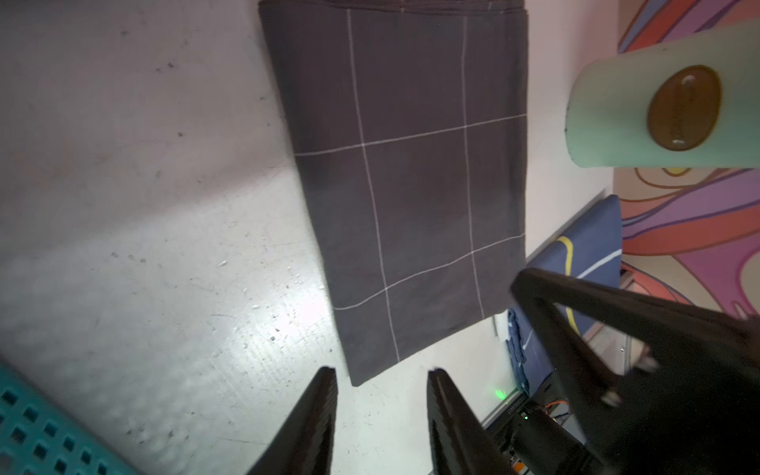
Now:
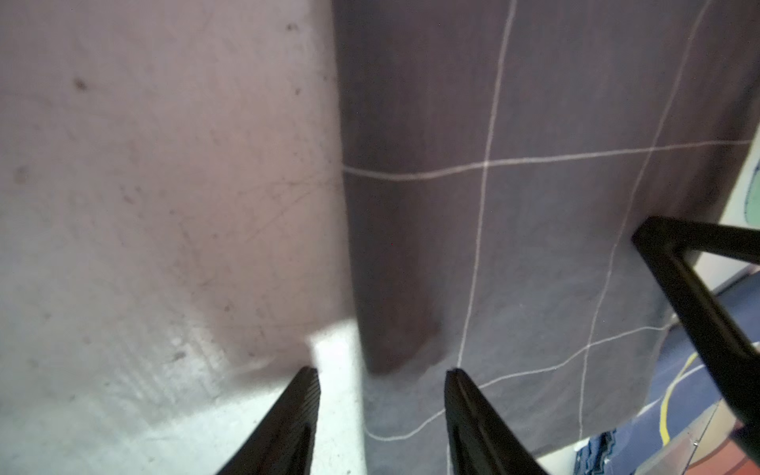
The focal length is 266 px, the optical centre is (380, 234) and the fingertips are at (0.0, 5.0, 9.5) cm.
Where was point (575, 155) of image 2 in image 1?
[414, 135]
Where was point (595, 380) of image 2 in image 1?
[484, 275]
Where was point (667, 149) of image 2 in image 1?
[476, 125]
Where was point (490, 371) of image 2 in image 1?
[405, 269]
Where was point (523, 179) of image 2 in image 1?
[386, 151]
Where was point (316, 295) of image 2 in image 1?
[291, 226]
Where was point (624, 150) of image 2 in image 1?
[446, 129]
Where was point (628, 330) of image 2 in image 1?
[499, 240]
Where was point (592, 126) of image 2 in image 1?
[419, 115]
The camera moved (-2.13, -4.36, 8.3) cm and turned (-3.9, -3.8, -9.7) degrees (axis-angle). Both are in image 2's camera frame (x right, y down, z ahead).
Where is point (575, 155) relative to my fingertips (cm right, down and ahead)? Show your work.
Same point in image 1: (414, 135)
Lens distortion: small
Corrected for the turn = (414, 135) rotated by (3.9, 3.8, 9.7) degrees = (452, 121)
Disparity in x = 452 − 575 = -123 px
Pixels from centre = 452 − 380 = 72 px
Depth = (focal length × move right − pixels from centre × move ahead) / disparity = (266 × (-2.13) − 72 × 8.3) / (-123) = (-566.58 − 597.6) / (-123) = -1164.18 / (-123) = 9.5 cm
Right of the camera ≈ 7.0 cm
Down from the camera ≈ -2.6 cm
From the fingertips = (right, down, depth) − fingertips = (7.0, -2.6, 9.5) − (0.0, 5.0, 9.5) = (7.0, -7.6, 0.0) cm
Between the fingers? no
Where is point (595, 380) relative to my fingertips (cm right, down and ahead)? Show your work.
Same point in image 1: (484, 275)
Lens distortion: small
Corrected for the turn = (484, 275) rotated by (3.9, 3.8, 9.7) degrees = (496, 276)
Disparity in y = 276 − 380 = -104 px
Pixels from centre = 276 − 234 = 42 px
Depth = (focal length × move down − pixels from centre × move ahead) / disparity = (266 × (-4.36) − 42 × 8.3) / (-104) = (-1159.76 − 348.6) / (-104) = -1508.36 / (-104) = 14.5 cm
Right of the camera ≈ 11.8 cm
Down from the camera ≈ 7.5 cm
From the fingertips = (right, down, depth) − fingertips = (11.8, 7.5, 14.5) − (0.0, 5.0, 9.5) = (11.8, 2.5, 5.0) cm
Between the fingers? no
